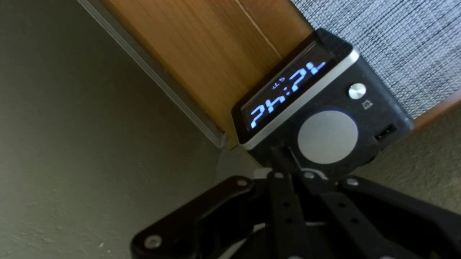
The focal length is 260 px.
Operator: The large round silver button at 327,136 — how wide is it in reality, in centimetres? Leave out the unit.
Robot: 3.9
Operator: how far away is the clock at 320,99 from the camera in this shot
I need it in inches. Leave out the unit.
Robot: 6.7
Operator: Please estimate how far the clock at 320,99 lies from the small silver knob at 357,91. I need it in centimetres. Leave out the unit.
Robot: 2.3
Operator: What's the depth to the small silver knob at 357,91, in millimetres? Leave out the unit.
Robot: 166
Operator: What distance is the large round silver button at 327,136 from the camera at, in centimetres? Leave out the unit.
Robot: 17.7
